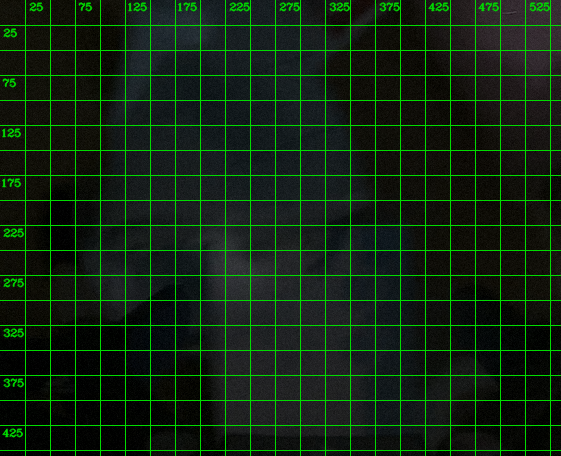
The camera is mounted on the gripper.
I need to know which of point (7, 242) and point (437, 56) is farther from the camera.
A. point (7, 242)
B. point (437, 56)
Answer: B.
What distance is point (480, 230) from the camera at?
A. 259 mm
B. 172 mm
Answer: B.
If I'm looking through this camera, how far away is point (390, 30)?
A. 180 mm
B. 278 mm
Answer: A.
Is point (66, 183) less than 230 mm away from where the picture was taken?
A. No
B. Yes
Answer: B.
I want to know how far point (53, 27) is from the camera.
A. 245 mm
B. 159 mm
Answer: B.
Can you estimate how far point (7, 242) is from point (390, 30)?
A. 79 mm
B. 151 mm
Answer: B.
